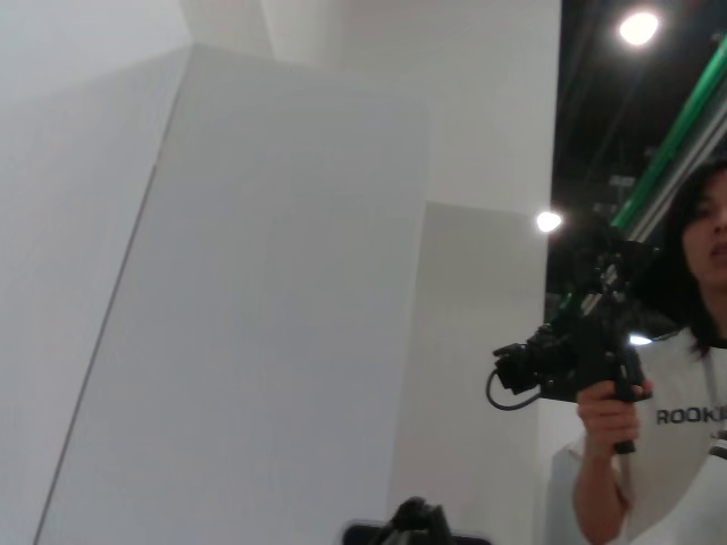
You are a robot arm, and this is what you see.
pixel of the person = <610, 421>
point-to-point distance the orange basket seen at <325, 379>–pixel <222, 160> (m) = Not in the image
